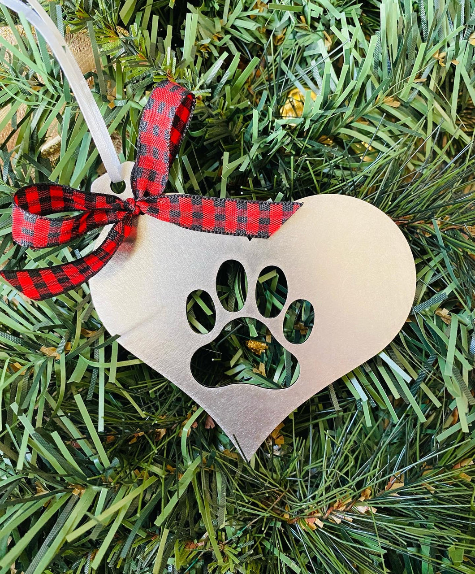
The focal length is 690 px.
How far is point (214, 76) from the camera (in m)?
0.184
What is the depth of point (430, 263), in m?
0.187
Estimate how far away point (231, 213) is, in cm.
18.1
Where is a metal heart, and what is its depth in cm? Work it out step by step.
Position in the image: (314, 272)
Opposite edges: (98, 314), (413, 286)
Span in pixels = sqrt((413 - 98)**2 + (314 - 286)**2) = 316 px
Real span ~ 8.5 cm
Depth = focal length * real span / span in pixels = 690 * 8.5 / 316 = 18.6 cm
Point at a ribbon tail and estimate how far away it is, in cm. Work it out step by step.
Position in the image: (222, 214)
Opposite edges: (141, 208), (291, 216)
Span in pixels = sqrt((291 - 141)**2 + (216 - 208)**2) = 150 px
Real span ~ 3.9 cm
Depth = focal length * real span / span in pixels = 690 * 3.9 / 150 = 17.9 cm
